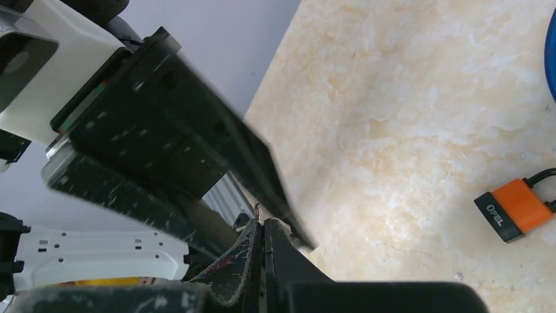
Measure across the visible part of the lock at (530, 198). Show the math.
True size ≈ 4.0 cm
Opposite edges: (521, 179), (543, 223)
Size in the image = √((543 − 521)² + (223 − 179)²) = 49 px
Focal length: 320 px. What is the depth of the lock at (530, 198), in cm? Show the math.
Depth = focal length × true size ÷ size in the image = 320 × 4.0 ÷ 49 = 26.1 cm
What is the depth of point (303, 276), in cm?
8.1
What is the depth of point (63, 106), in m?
0.138
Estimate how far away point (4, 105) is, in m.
0.122
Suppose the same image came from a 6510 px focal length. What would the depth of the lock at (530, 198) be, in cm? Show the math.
Depth = focal length × true size ÷ size in the image = 6510 × 4.0 ÷ 49 = 531.4 cm
